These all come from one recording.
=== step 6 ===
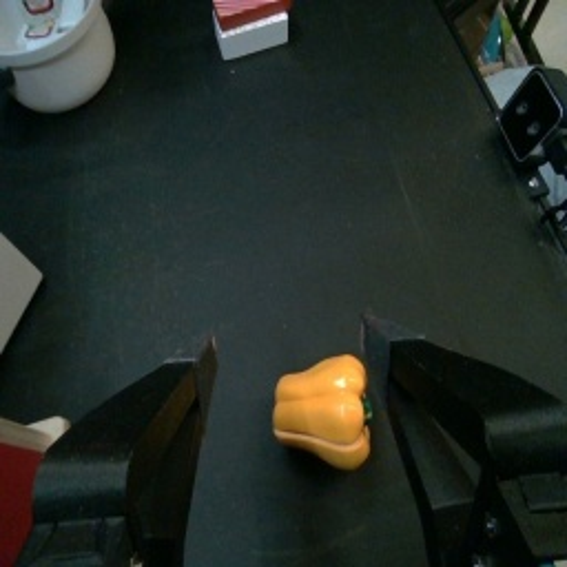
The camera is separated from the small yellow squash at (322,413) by 19.6 centimetres.
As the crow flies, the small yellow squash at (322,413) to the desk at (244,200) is 15.1 centimetres.
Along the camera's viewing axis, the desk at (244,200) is 28.7 centimetres out.
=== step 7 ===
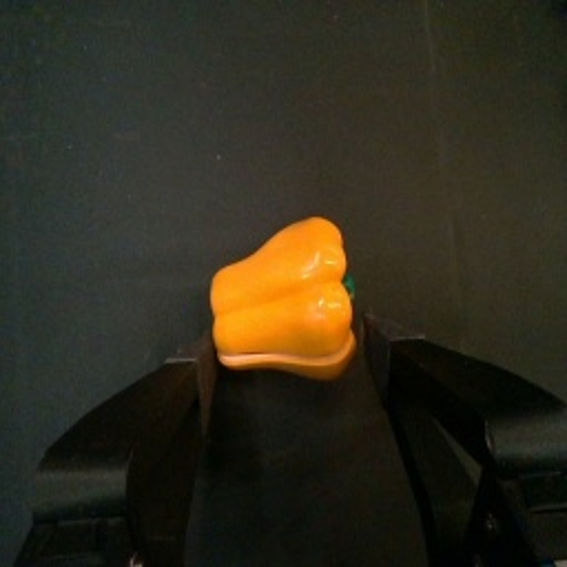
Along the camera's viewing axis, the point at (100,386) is 14.7 centimetres out.
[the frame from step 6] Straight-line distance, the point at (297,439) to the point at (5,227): 27.4 centimetres.
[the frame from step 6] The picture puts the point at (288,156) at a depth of 30.2 centimetres.
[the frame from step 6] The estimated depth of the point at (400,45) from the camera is 34.5 centimetres.
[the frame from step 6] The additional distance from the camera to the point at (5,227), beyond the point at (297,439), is 8.2 centimetres.
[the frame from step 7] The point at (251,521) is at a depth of 15.8 centimetres.
